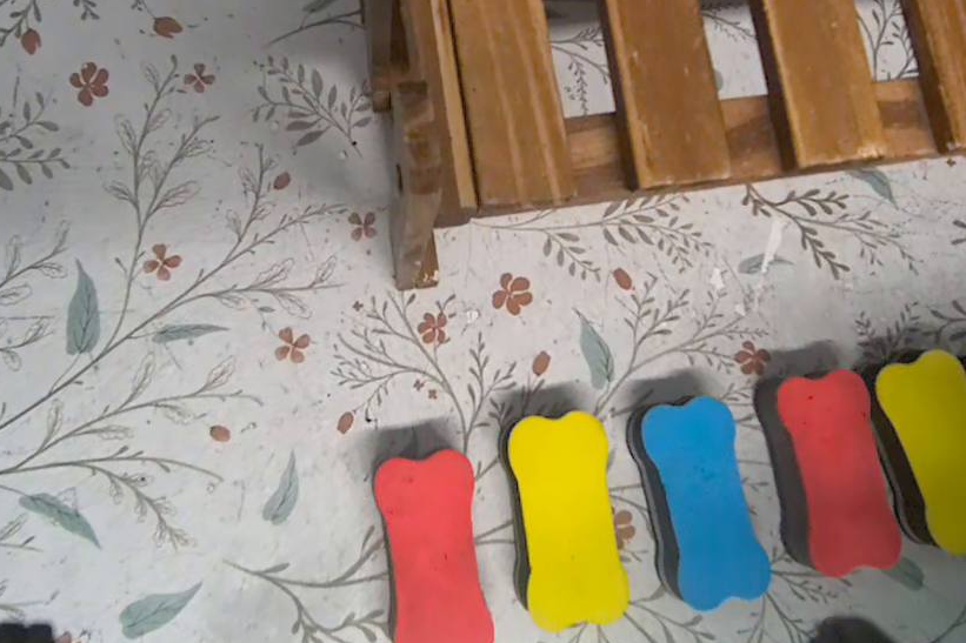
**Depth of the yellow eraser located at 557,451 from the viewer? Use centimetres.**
29.9 cm

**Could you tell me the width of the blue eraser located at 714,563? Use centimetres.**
3.5 cm

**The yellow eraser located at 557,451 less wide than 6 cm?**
yes

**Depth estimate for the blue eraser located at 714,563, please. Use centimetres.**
29.5 cm

